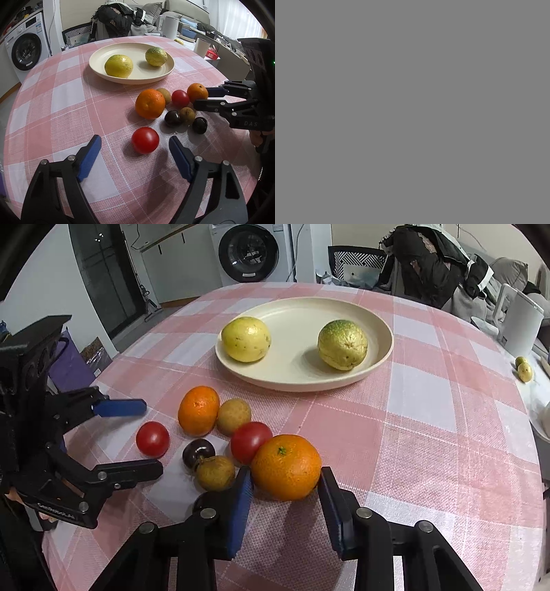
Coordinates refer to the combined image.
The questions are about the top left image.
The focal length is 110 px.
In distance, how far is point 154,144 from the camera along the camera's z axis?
10.6 cm

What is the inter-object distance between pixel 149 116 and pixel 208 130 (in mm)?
105

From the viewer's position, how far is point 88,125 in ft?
0.46

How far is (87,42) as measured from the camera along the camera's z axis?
130.8cm

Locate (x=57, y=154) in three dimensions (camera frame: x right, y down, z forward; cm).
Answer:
(-10.8, 6.4, 10.8)

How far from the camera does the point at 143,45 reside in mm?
281

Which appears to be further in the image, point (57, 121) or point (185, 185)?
point (57, 121)

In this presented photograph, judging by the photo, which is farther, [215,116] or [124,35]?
[124,35]

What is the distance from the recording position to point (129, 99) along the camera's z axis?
174 millimetres

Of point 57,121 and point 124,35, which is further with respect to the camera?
point 124,35

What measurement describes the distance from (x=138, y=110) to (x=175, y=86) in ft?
0.37

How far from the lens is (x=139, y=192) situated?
0.09 meters

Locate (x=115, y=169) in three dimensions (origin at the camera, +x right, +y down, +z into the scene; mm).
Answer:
(-23, 72, 107)

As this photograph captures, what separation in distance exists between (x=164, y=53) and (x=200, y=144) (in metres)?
0.20

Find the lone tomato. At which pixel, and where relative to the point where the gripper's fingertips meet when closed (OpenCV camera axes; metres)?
(145,140), offset (0.011, -0.001, -0.025)

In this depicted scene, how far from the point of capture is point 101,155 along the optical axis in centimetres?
11.7

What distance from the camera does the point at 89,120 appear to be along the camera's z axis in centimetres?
14.6

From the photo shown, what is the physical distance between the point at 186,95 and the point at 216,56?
2.660 feet
